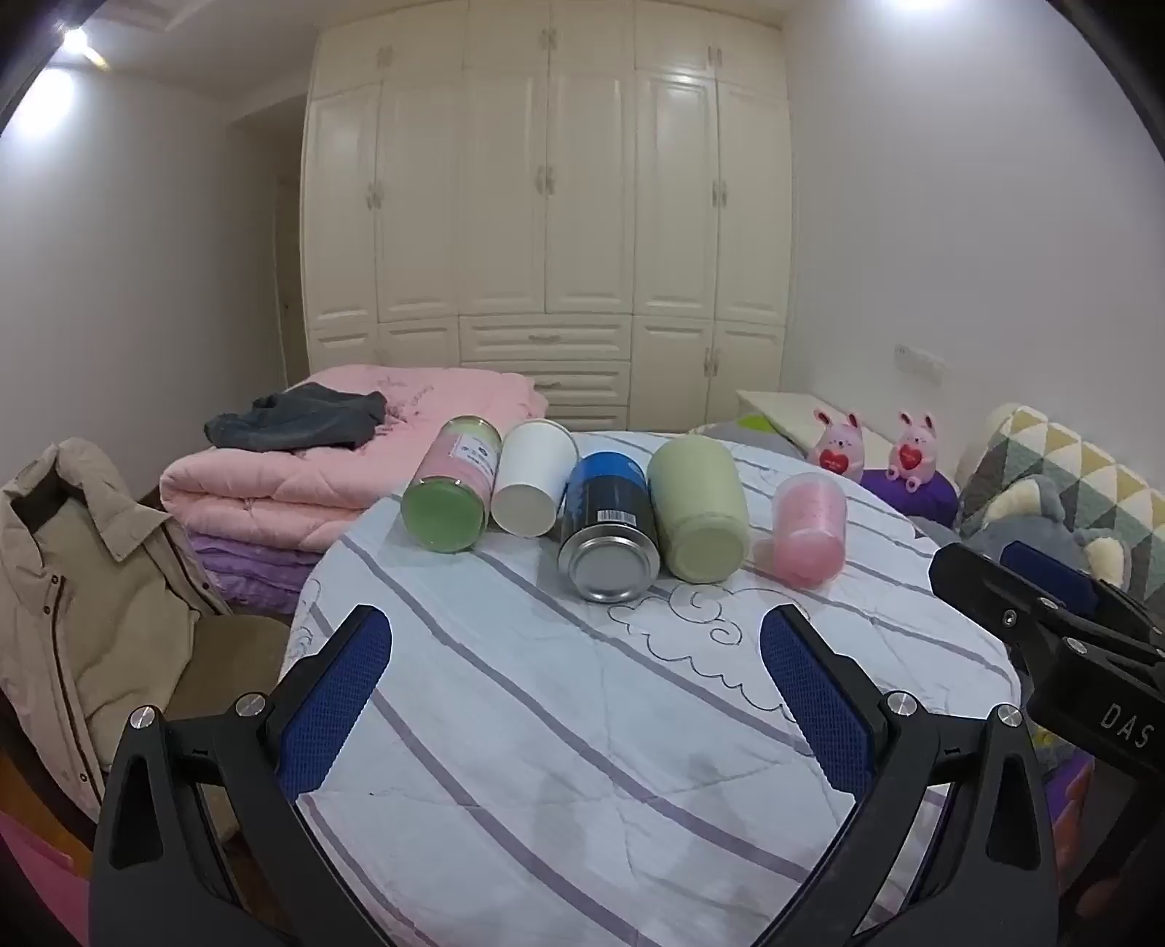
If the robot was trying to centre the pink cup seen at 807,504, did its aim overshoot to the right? No.
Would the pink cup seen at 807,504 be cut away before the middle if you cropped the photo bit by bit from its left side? No.
